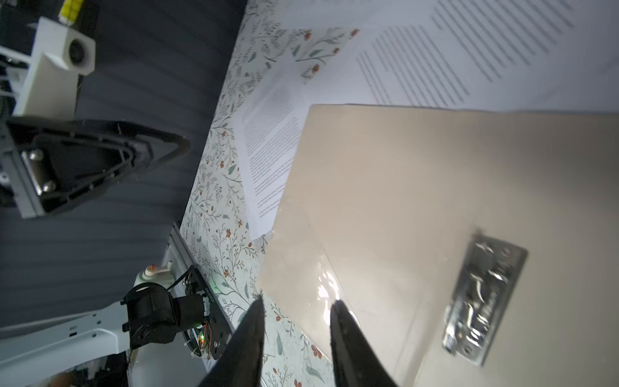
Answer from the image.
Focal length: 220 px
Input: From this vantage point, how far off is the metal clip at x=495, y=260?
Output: I'd estimate 18.7 centimetres.
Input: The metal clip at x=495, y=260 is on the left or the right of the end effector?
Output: The answer is right.
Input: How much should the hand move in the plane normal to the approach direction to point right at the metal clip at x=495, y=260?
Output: Go 17.2 centimetres right and 4.8 centimetres down.
